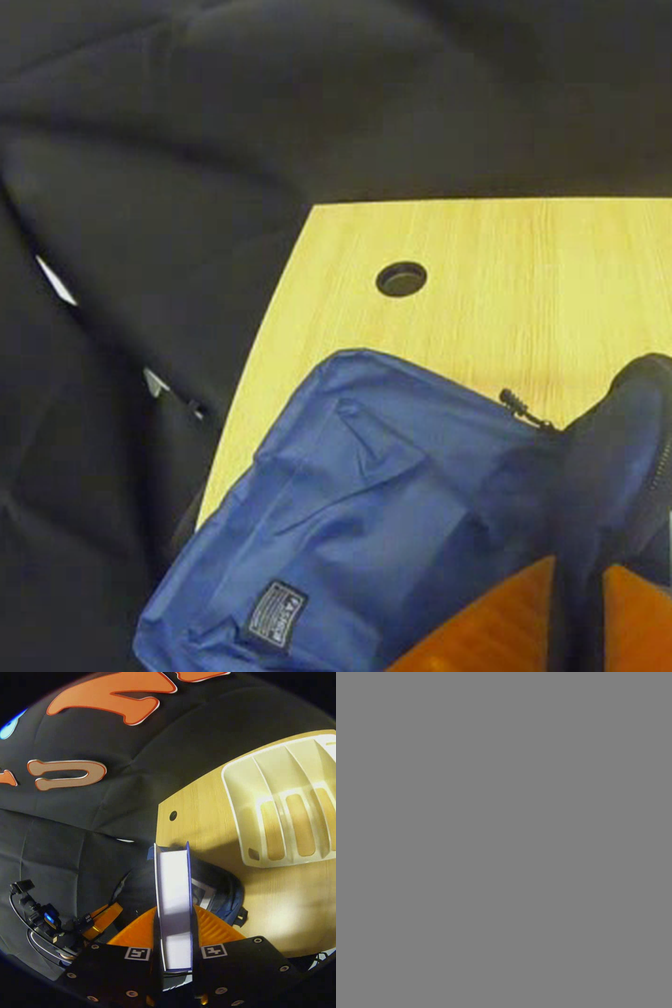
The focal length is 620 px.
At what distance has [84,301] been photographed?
33.42 inches

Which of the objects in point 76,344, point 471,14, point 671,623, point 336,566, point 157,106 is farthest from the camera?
point 76,344

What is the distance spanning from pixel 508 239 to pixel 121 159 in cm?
49.2

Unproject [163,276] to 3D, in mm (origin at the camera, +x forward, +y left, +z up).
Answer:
(853, 256, 92)

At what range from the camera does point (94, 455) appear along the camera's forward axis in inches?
31.79

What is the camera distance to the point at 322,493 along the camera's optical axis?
1.320 feet

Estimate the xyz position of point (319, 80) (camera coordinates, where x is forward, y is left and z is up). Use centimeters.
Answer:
(60.1, 3.6, 30.5)

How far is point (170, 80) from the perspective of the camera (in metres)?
0.598

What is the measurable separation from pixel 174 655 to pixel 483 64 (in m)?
0.626

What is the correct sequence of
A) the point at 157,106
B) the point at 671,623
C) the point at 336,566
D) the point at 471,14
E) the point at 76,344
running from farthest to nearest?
the point at 76,344 → the point at 157,106 → the point at 471,14 → the point at 336,566 → the point at 671,623

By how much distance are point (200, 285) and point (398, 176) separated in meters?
0.344

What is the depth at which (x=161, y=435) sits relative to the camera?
0.977 meters

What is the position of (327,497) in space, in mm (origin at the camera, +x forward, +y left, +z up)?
(399, 11, -122)

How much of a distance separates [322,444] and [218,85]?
0.450m

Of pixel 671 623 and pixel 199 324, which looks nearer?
pixel 671 623

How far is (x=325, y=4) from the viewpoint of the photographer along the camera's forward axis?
511mm

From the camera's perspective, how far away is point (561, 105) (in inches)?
21.89

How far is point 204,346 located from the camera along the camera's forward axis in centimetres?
96.9

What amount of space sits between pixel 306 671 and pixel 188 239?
0.638 m

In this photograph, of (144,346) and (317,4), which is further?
(144,346)

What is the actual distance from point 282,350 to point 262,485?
10.69 inches

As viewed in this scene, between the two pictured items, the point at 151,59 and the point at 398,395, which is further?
the point at 151,59

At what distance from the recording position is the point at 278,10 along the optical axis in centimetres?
52.3
